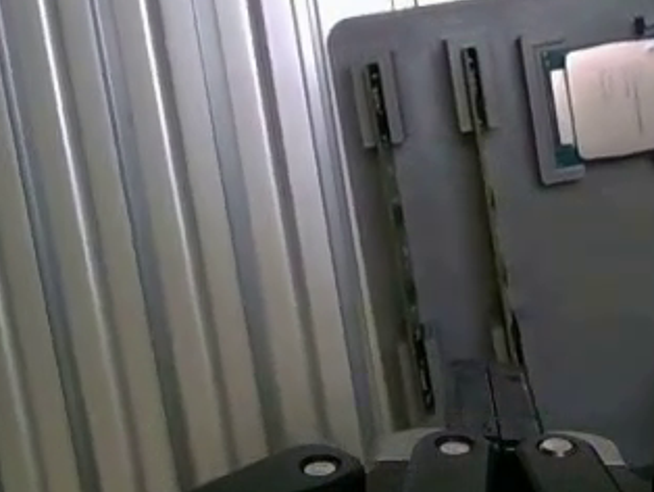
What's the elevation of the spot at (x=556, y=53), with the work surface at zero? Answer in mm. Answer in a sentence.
Measured up from the work surface, the spot at (x=556, y=53) is at 17 mm.
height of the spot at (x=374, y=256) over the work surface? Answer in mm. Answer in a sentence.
Measured up from the work surface, the spot at (x=374, y=256) is at 0 mm.
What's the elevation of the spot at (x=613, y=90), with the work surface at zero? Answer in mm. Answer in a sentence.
Relative to the work surface, the height of the spot at (x=613, y=90) is 19 mm.
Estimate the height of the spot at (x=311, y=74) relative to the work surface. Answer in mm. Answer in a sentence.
Measured up from the work surface, the spot at (x=311, y=74) is at 0 mm.
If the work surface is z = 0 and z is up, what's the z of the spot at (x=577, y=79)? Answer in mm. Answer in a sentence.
Relative to the work surface, the height of the spot at (x=577, y=79) is 19 mm.
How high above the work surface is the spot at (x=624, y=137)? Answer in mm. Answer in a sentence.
Relative to the work surface, the height of the spot at (x=624, y=137) is 19 mm.
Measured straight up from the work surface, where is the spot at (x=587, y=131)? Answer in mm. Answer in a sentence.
Measured up from the work surface, the spot at (x=587, y=131) is at 18 mm.
